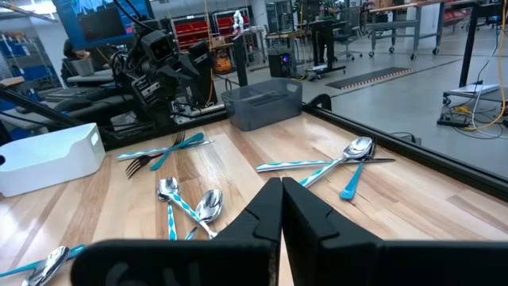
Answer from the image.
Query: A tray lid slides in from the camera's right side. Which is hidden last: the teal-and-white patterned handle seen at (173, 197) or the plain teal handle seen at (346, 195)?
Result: the teal-and-white patterned handle
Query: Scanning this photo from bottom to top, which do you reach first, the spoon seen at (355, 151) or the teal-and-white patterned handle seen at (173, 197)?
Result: the teal-and-white patterned handle
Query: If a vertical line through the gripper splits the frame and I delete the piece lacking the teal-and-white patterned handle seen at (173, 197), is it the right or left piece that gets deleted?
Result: right
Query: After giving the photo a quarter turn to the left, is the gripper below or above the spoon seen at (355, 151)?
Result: below
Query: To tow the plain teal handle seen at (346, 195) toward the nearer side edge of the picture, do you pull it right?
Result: yes
